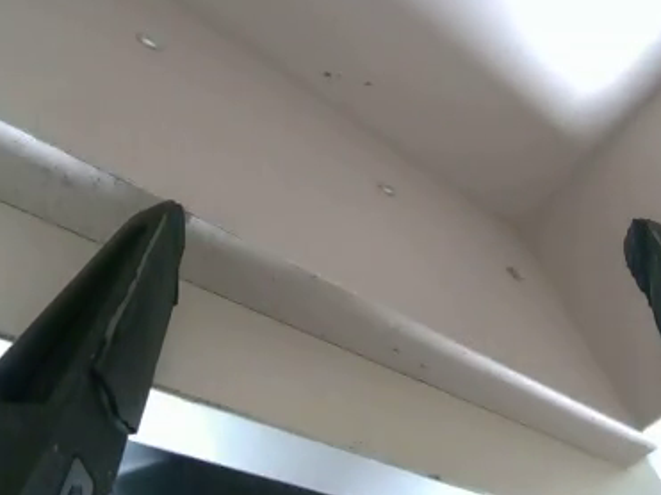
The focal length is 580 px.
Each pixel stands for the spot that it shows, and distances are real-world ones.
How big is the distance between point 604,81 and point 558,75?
2.3cm

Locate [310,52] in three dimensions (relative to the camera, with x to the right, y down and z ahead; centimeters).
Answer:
(-0.8, -8.3, 25.0)

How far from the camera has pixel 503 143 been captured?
27.9 centimetres

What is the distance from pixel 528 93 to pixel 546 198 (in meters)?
0.06

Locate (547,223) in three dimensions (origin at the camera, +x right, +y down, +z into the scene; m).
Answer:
(0.107, -0.012, 0.281)

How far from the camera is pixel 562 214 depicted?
0.28 meters

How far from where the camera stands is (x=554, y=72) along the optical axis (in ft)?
0.86

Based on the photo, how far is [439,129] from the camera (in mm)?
274

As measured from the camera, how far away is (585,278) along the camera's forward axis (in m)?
0.25

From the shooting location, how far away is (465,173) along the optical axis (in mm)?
287

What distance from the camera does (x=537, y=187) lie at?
29.1 cm

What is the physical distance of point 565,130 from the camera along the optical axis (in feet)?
0.91

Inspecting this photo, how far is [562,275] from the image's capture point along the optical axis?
0.26m

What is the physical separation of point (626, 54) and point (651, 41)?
0.01 m

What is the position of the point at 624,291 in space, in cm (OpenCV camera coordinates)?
(11.8, 1.8, 22.8)
